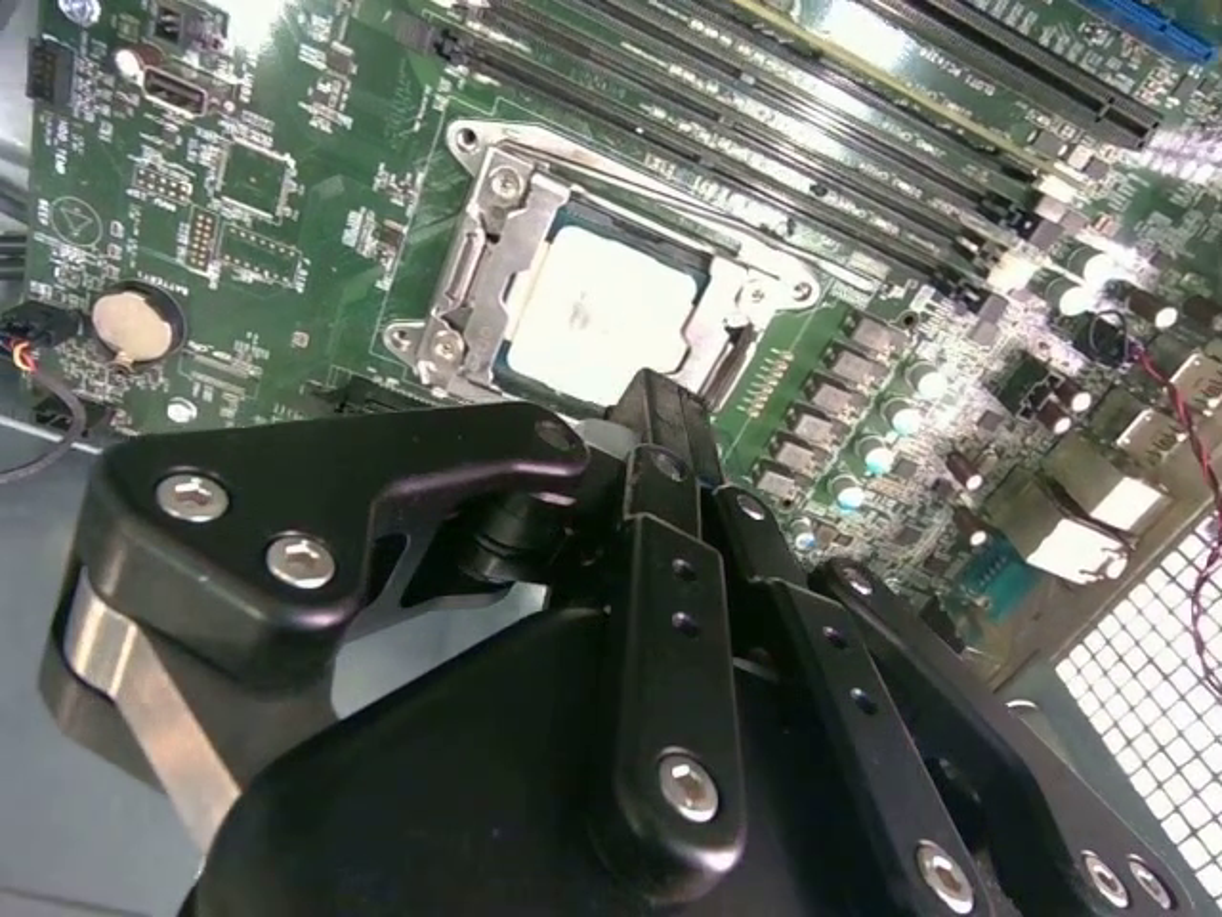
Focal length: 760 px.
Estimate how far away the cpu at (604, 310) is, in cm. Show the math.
True span ~ 4.3 cm
Endpoints: (567, 392), (633, 250)
Span in the image = sqrt((633 - 567)**2 + (392 - 250)**2) = 157 px
Distance = focal length * true span / span in the image = 760 * 4.3 / 157 = 20.8 cm
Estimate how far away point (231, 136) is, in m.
0.18
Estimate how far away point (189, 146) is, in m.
0.18
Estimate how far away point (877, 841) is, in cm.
6.6
